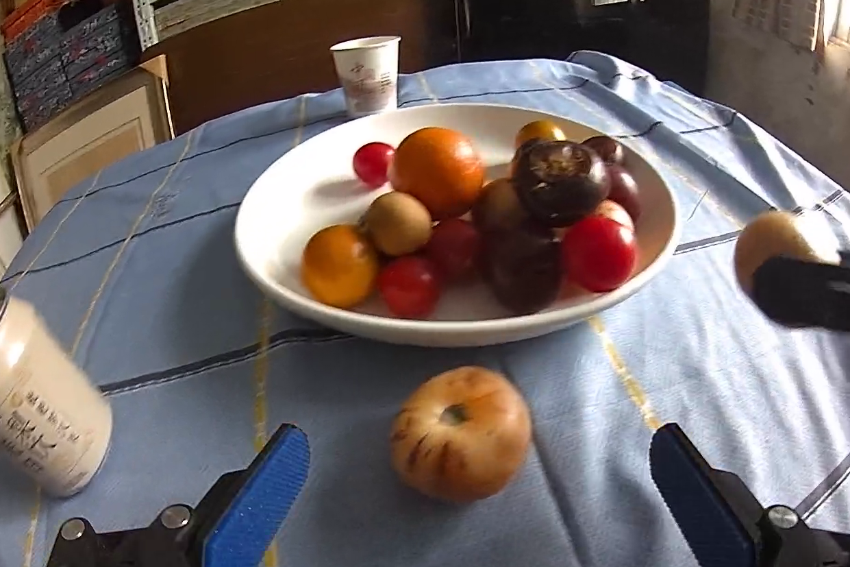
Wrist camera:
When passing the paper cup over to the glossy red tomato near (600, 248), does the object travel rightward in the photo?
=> yes
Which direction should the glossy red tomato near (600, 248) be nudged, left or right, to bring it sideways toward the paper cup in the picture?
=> left
